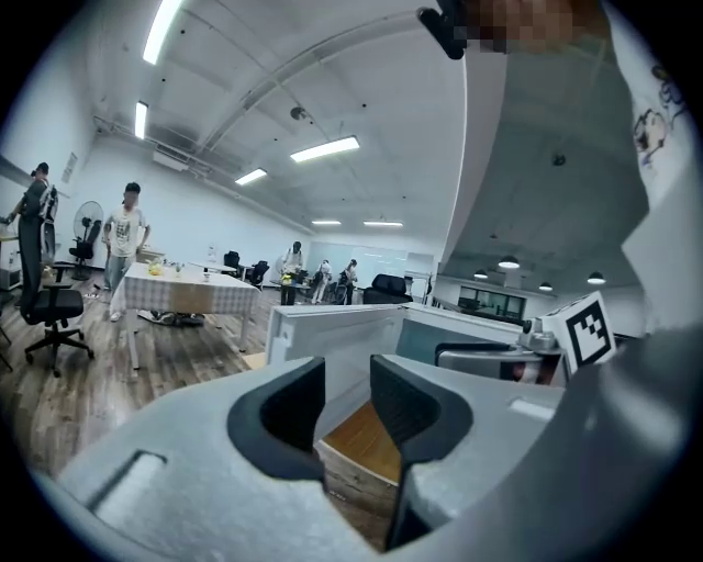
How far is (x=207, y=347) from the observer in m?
1.406

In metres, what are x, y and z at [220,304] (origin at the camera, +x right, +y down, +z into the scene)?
(-1.206, 0.241, 1.292)

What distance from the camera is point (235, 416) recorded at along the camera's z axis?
44 millimetres

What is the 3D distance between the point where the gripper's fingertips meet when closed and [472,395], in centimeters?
7.3

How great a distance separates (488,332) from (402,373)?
40.4 centimetres

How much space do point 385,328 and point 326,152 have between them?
260.6cm

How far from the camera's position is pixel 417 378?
7.2 cm

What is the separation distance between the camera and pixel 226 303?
135.4cm

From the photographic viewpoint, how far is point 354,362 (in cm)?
28.0

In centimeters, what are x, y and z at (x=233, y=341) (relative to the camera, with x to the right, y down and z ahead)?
(-144.8, 78.3, 172.4)

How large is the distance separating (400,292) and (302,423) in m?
1.590

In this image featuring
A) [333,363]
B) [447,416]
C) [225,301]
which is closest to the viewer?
[447,416]

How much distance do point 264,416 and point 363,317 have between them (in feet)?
0.747

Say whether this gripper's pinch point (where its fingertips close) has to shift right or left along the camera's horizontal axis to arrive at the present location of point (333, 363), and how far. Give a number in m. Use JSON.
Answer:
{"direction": "left", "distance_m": 0.034}

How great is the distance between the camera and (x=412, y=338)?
18.28 inches

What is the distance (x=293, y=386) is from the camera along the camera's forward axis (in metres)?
0.073

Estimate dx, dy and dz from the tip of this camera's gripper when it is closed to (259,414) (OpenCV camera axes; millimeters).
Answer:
(-44, 0, -60)

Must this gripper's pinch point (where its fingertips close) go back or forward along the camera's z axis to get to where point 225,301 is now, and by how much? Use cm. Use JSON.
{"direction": "forward", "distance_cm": 123.2}

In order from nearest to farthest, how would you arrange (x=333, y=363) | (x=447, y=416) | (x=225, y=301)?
(x=447, y=416)
(x=333, y=363)
(x=225, y=301)

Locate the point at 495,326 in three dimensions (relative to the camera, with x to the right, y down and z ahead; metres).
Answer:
(0.352, 0.117, 0.320)

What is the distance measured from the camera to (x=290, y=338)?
6.27 inches

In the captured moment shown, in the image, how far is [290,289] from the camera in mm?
3068

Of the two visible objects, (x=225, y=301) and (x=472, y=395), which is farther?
(x=225, y=301)

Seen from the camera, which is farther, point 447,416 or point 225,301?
point 225,301

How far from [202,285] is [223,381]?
1599mm

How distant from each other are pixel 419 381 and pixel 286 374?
68 mm
